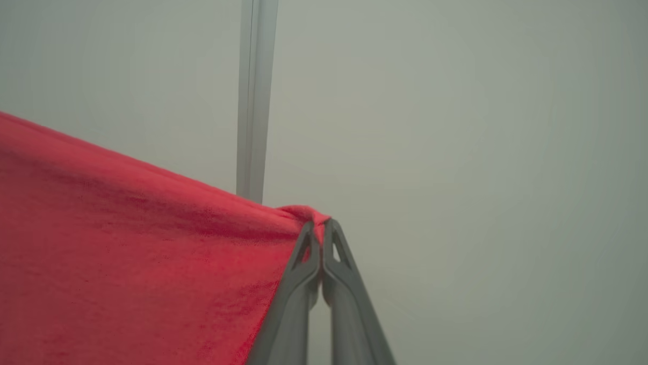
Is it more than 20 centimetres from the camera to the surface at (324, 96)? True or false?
True

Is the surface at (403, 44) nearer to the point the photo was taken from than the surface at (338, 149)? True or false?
True

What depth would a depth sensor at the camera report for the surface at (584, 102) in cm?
32.6

